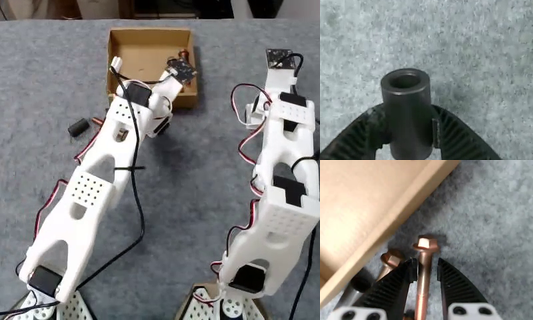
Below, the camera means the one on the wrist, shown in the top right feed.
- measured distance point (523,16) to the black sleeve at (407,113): 7.6 cm
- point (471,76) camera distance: 14.1 cm
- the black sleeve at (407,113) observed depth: 11.0 cm
